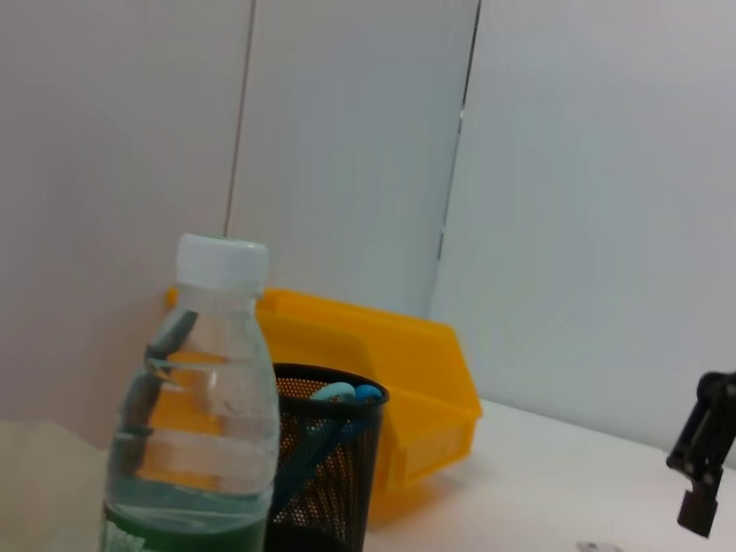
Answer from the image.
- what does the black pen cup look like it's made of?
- It looks like black metal mesh.
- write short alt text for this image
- A clear bottle with a white cap stands in front of a black holder and a yellow bin on a white surface.
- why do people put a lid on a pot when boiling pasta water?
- The lid traps heat, so the water comes to a boil faster.
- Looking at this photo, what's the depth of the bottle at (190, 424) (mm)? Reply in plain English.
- That's 237 mm.
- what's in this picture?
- A partly filled clear bottle is in the foreground, with a black mesh cup holding blue-handled items and a yellow plastic bin behind it, pale panels in the background, and a black object at the right edge.
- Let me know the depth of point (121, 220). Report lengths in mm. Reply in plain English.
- 494 mm from the camera.
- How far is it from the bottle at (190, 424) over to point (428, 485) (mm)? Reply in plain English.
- They're about 346 mm apart.
